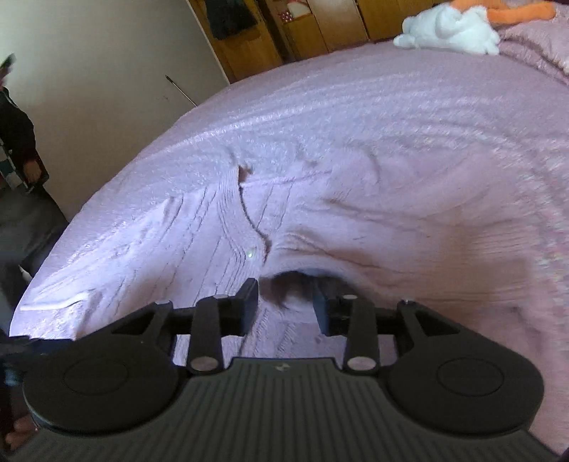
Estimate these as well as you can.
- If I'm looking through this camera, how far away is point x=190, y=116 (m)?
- 1.007 m
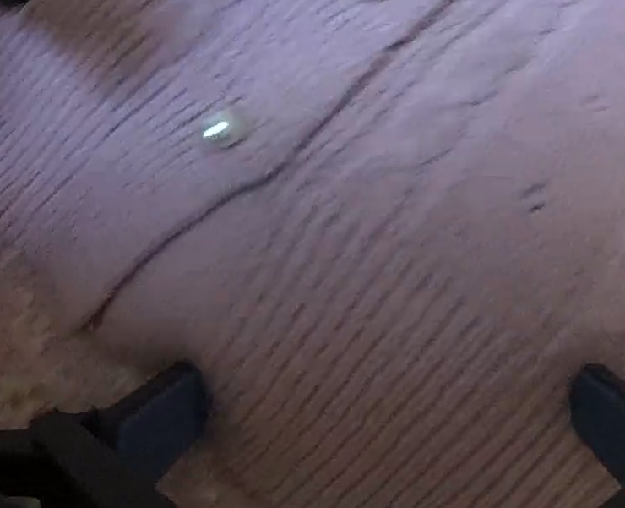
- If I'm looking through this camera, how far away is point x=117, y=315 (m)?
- 0.129 m
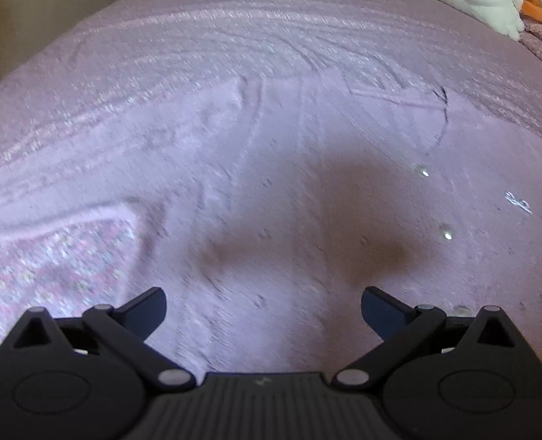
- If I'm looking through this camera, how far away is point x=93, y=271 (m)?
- 0.201 m
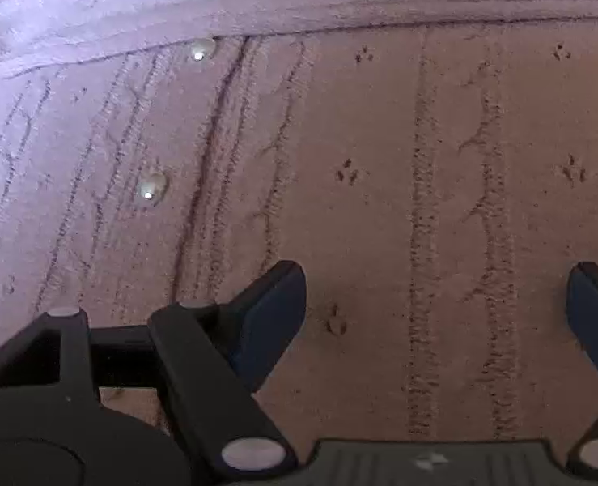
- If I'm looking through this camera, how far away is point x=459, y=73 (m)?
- 0.200 m
